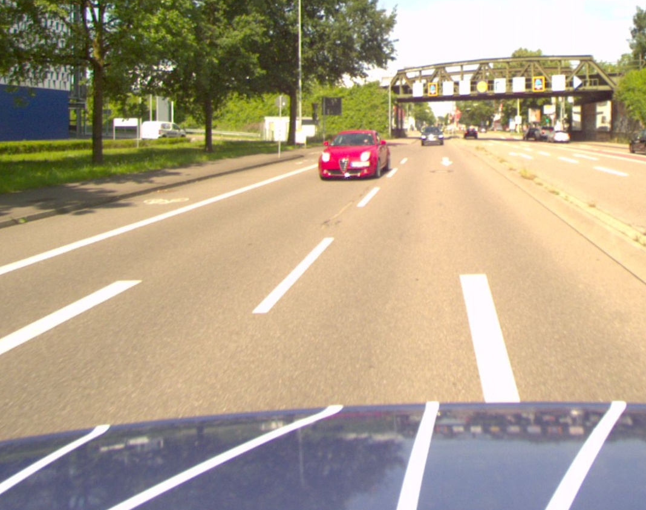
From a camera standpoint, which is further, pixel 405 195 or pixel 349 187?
pixel 349 187

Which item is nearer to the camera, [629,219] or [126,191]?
[629,219]

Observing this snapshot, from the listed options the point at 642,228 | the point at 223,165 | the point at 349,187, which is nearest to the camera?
the point at 642,228

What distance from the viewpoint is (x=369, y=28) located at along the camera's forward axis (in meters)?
37.4

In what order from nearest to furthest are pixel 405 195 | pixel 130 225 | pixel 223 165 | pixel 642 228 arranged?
pixel 642 228, pixel 130 225, pixel 405 195, pixel 223 165

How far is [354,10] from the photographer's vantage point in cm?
3570

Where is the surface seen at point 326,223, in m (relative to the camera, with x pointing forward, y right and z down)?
(9.85, 0.14, -0.55)

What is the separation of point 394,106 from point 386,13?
86.0ft

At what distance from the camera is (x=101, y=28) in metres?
22.1

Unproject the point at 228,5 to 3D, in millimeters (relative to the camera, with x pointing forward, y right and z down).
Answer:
(28709, -4976, -13152)

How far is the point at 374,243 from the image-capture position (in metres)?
8.00

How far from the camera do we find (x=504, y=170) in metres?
16.1

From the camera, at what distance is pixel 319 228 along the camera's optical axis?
30.9ft

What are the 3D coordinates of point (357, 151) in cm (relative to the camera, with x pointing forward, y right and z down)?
(1578, 107, -293)

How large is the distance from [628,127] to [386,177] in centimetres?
3500

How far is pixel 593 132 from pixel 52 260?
55.1 metres

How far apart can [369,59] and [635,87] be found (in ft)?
77.5

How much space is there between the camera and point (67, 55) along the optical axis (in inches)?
878

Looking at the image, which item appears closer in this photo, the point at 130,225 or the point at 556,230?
the point at 556,230

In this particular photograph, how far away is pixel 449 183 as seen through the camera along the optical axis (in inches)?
574

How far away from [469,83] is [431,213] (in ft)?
169

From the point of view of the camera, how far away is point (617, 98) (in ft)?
140

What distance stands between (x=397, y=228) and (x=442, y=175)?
8843 millimetres
